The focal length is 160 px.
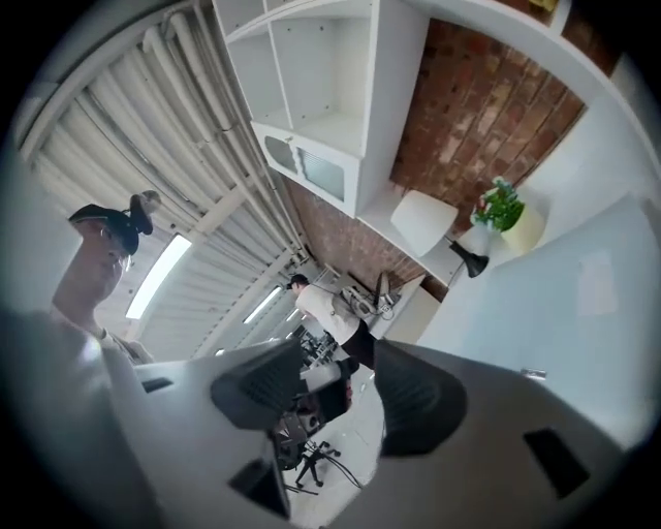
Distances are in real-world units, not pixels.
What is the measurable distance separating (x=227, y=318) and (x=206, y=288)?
1169mm

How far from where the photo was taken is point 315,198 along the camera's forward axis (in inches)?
59.58

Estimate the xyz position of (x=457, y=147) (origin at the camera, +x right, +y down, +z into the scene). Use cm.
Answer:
(42.2, -41.5, 39.2)

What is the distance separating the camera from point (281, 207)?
1.949 metres

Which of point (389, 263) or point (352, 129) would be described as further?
point (389, 263)

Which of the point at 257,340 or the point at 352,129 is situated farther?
the point at 257,340

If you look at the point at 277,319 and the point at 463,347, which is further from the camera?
the point at 277,319

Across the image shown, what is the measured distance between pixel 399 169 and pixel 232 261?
268.1 centimetres

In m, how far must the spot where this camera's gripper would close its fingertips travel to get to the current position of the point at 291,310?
4.974

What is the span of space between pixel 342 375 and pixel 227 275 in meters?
2.947

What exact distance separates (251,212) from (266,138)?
170.3cm

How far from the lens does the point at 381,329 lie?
111.6 cm

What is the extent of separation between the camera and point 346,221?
1443 millimetres

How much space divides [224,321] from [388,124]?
408.0 centimetres

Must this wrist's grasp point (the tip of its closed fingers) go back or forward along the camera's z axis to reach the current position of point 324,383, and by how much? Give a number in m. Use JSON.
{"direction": "forward", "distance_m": 0.076}

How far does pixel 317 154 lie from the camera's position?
479 mm

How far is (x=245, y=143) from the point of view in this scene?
1065 mm

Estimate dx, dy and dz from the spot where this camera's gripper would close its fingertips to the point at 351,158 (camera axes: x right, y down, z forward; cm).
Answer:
(4.7, -36.0, 29.5)

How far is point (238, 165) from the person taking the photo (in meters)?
1.306

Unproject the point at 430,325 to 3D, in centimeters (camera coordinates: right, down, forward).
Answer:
(34.8, 23.4, 51.6)

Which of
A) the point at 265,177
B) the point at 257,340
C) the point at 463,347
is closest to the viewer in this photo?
the point at 463,347

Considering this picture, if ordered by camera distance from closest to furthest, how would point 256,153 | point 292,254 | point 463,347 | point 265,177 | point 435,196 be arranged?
point 463,347
point 435,196
point 256,153
point 265,177
point 292,254

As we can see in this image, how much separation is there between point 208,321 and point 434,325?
3.846 meters

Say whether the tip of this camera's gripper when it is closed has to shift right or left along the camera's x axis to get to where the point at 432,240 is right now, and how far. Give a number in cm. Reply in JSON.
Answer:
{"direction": "right", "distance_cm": 29.7}

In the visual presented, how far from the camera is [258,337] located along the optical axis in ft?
14.318

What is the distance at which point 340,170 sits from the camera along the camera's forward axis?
19.16 inches

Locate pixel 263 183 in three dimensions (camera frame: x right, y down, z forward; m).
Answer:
(-0.811, -0.884, 1.501)
